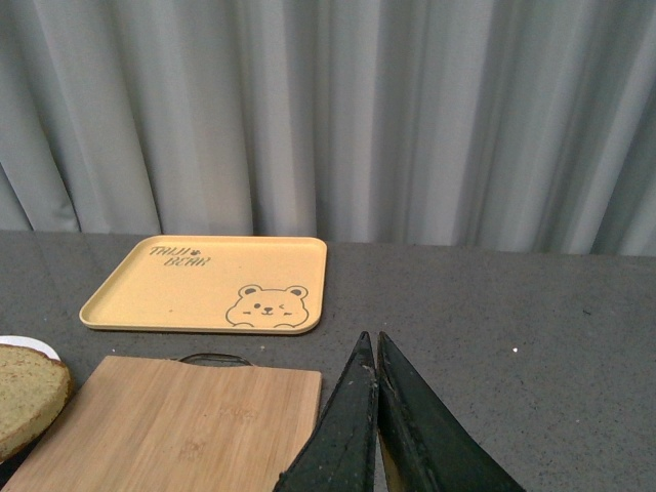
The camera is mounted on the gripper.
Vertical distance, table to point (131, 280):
0.0cm
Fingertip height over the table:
26.6cm
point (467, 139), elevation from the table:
17.9cm
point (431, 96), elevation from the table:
23.6cm
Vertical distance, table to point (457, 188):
10.2cm
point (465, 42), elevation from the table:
30.9cm
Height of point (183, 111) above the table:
22.1cm
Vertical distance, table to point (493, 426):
0.0cm
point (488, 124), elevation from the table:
19.7cm
